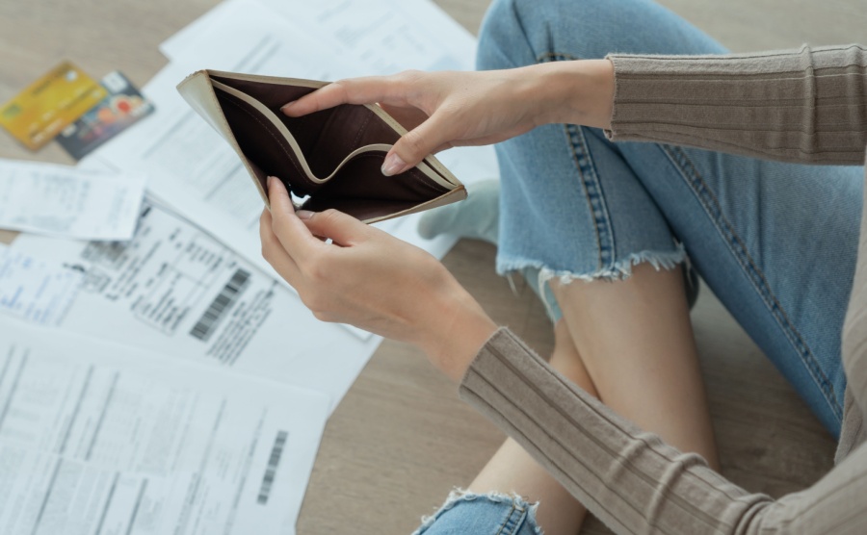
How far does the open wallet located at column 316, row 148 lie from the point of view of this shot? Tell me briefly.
Close to 65.4 cm.
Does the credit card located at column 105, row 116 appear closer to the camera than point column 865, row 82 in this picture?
No.
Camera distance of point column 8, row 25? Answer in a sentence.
That's 92.4 cm.
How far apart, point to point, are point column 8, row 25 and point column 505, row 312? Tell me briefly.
About 45.3 cm, straight-line.
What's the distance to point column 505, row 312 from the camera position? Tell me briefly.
85.0 cm or so.
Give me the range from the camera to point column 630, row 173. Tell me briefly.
71.6 cm from the camera.
